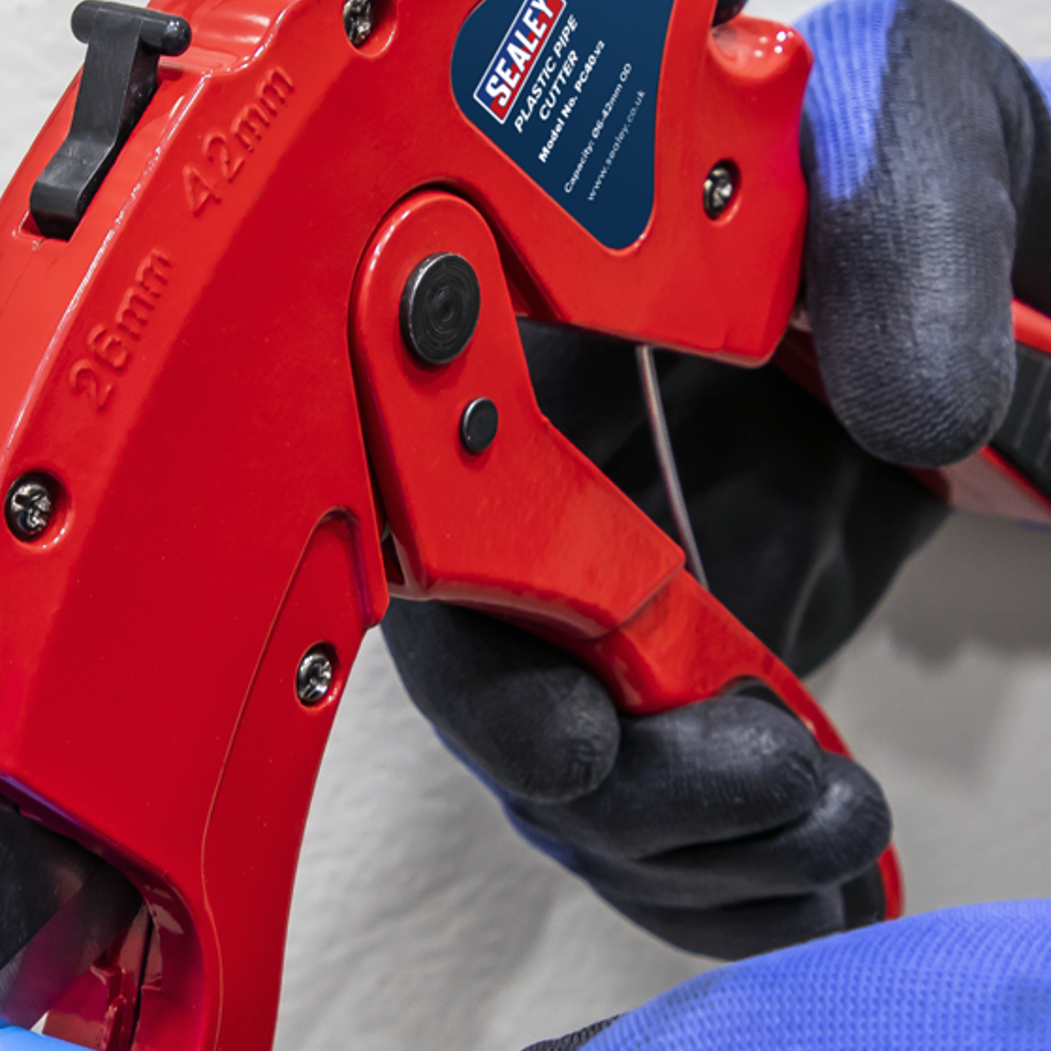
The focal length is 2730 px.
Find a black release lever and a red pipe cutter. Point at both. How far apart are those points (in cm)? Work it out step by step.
Black release lever: at (102, 104), depth ≈ 35.6 cm
Red pipe cutter: at (314, 433), depth ≈ 38.0 cm
Gap across the image ≈ 5.0 cm
Depth gap = 38.0 − 35.6 = 2.4 cm
Straight-line distance = √(gap across the image² + depth gap²) = √(5.0² + 2.4²) = 5.5 cm
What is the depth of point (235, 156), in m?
0.36
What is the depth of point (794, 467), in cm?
51.1
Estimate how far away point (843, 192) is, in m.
0.45
